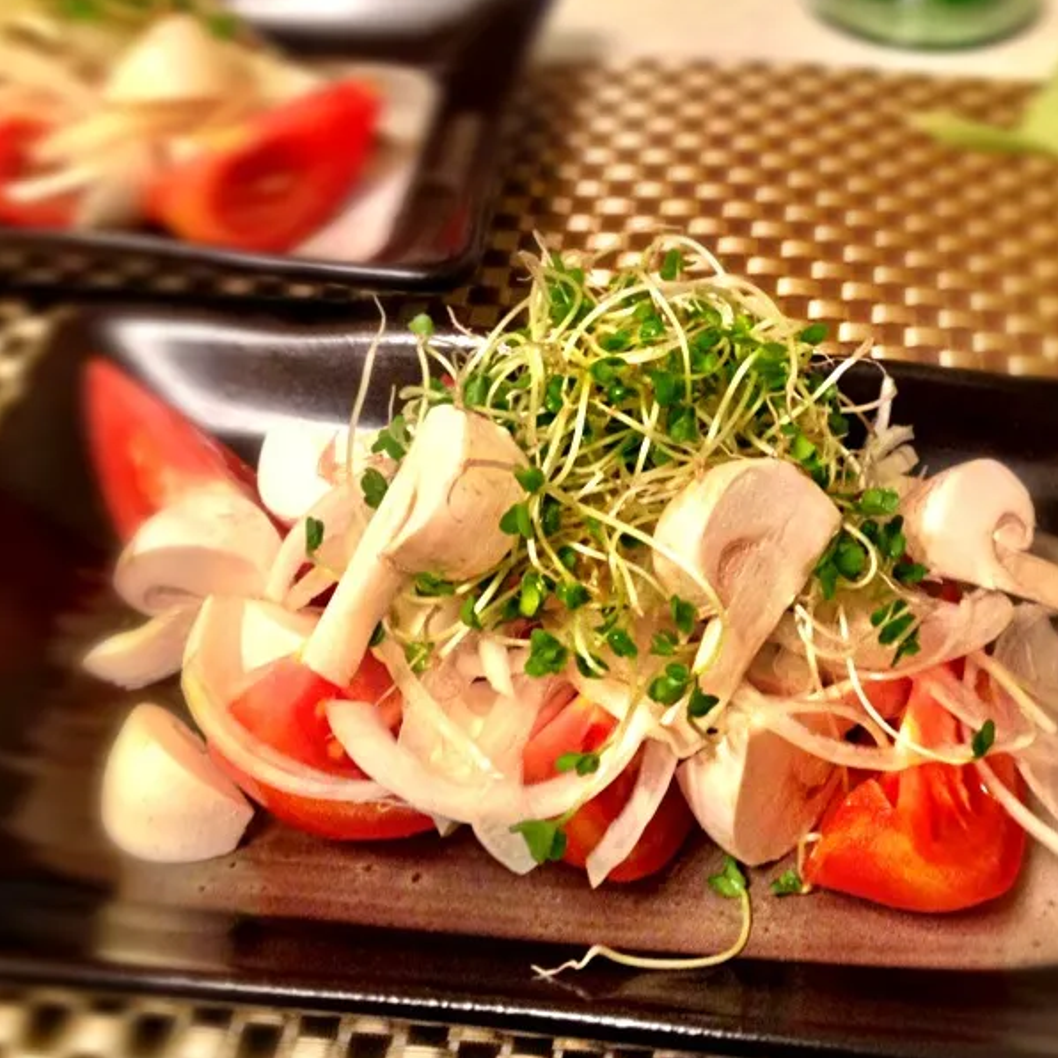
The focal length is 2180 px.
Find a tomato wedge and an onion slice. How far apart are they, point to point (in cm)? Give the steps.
Tomato wedge: at (272, 173), depth ≈ 50.0 cm
Onion slice: at (469, 794), depth ≈ 34.9 cm
Gap in the image plane ≈ 13.2 cm
Depth gap = 50.0 − 34.9 = 15.1 cm
Distance = √(gap in the image plane² + depth gap²) = √(13.2² + 15.1²) = 20.1 cm
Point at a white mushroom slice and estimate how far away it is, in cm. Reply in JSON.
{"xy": [423, 531], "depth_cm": 34.3}
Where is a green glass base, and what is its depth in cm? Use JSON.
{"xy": [922, 2], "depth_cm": 54.8}
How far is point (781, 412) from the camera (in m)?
0.350
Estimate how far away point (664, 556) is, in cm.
34.1
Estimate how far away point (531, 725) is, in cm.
35.6
